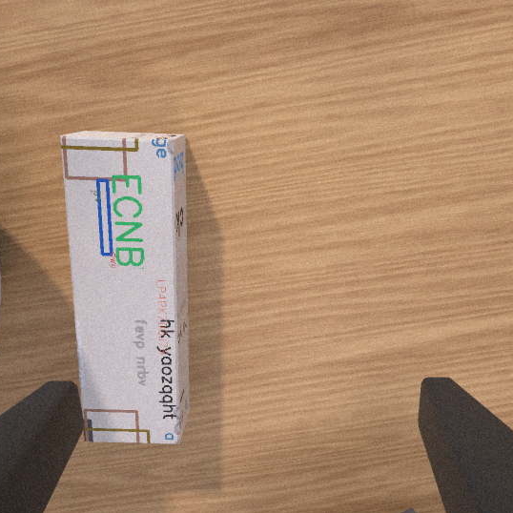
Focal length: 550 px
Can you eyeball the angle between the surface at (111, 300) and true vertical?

90°.

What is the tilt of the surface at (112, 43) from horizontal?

0°.

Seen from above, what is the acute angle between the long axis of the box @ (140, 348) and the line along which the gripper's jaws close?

87°.

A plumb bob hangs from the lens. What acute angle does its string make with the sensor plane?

73°.

